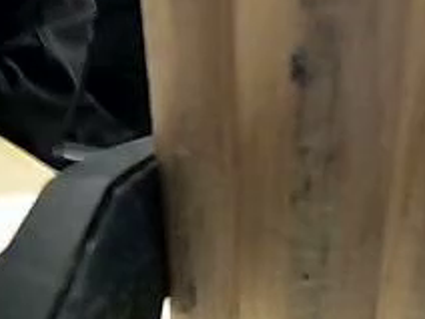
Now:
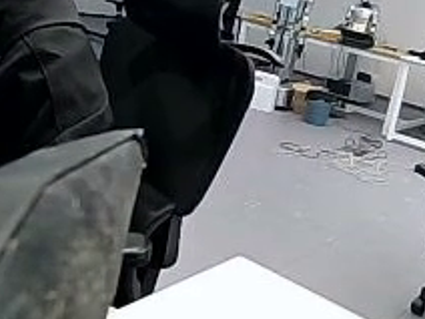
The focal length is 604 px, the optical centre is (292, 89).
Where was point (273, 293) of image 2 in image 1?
hidden
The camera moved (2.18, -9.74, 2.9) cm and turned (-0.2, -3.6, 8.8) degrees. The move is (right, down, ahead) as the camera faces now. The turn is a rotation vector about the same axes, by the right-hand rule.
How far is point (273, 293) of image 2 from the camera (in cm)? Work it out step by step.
In image 1: hidden, so can't triangulate
Depth ≈ 75.2 cm
